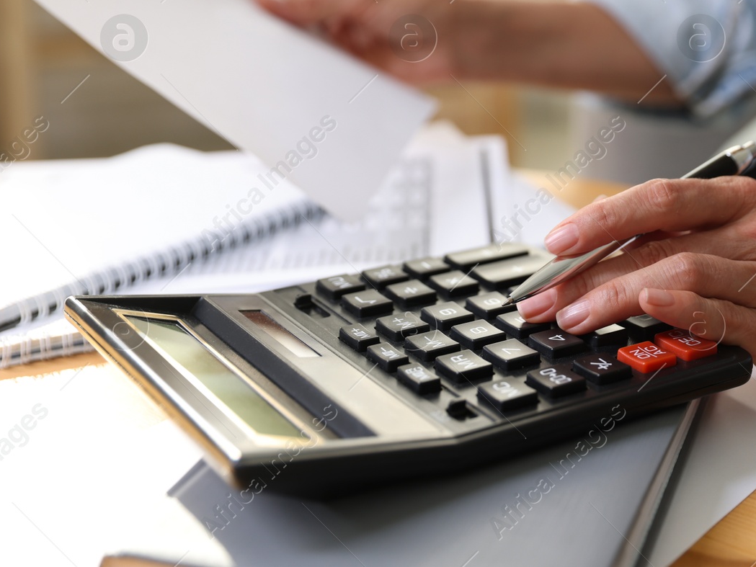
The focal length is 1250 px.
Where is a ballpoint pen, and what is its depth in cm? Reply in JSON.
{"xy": [595, 256], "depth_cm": 37.1}
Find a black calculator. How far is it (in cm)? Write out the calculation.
Location: (393, 369)
Edge pixels: (111, 359), (747, 369)
Apparent span = sqrt((747 - 111)^2 + (369 - 359)^2) = 636 px
True span: about 16.8 cm
Distance = focal length * true span / apparent span = 1250 * 16.8 / 636 = 33.0 cm
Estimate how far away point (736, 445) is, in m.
0.342
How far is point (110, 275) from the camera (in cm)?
42.4
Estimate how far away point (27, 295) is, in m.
0.406
